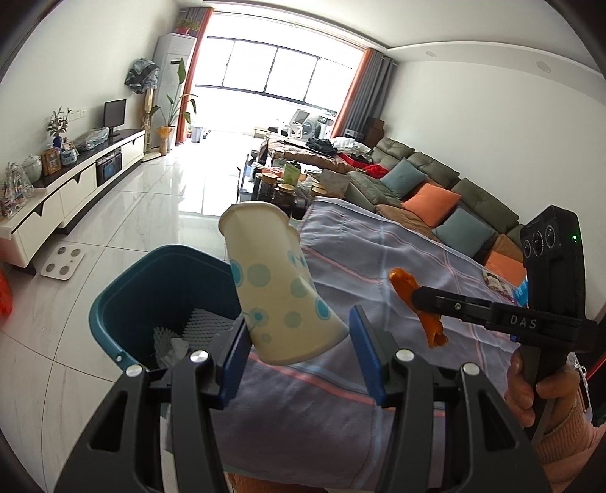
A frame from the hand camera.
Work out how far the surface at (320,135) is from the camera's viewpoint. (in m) It's 3.821 metres away.
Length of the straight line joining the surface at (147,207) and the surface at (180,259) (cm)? The distance is about 160.3 centimetres.
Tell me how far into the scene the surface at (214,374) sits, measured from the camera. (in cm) 6.9 centimetres, roughly.
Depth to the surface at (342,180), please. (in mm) Its depth is about 1167 millimetres.
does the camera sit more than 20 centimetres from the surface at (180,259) yes
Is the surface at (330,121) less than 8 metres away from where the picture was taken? yes
